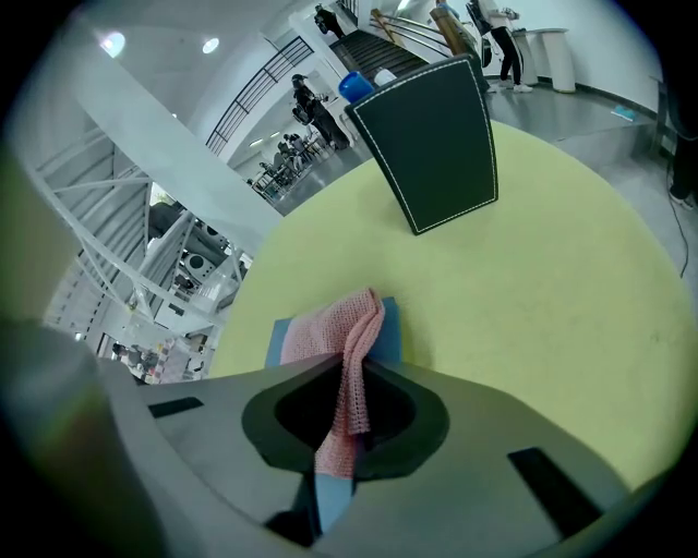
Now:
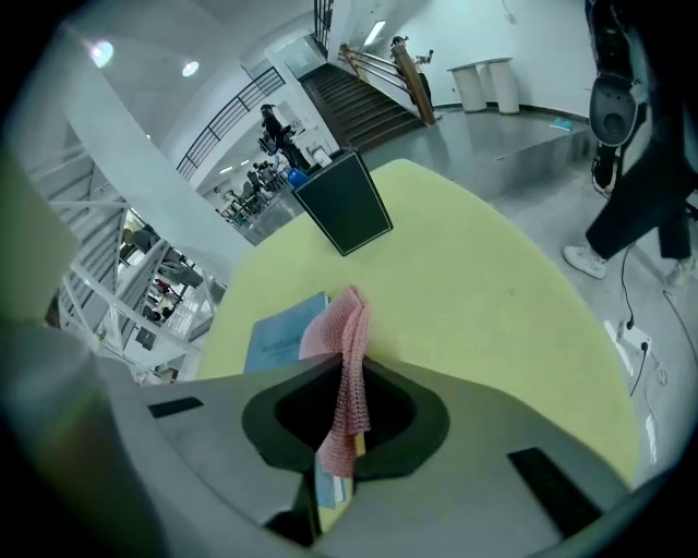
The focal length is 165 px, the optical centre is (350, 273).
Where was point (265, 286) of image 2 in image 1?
[294, 268]
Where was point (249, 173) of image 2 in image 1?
[279, 145]
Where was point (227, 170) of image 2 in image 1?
[257, 143]
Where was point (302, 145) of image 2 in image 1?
[335, 113]
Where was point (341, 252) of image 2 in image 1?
[415, 229]
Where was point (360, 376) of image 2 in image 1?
on the gripper
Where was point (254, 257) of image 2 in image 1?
[283, 230]
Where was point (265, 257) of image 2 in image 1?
[295, 230]
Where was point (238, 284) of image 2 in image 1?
[263, 262]
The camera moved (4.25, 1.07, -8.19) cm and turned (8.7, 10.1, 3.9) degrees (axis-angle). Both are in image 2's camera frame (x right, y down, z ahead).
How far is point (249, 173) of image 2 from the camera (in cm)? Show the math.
In image 1: (279, 145)
Lens distortion: too large to triangulate
Depth by eye ~ 406.1 cm
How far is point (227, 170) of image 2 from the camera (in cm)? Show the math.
In image 1: (257, 143)
Lens distortion: too large to triangulate
Depth by eye ~ 435.0 cm
